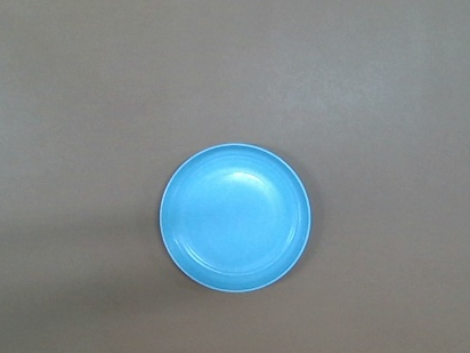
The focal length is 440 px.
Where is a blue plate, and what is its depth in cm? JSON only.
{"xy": [235, 206], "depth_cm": 59.4}
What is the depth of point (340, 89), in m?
0.575
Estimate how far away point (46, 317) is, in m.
0.625
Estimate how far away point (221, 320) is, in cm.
62.3
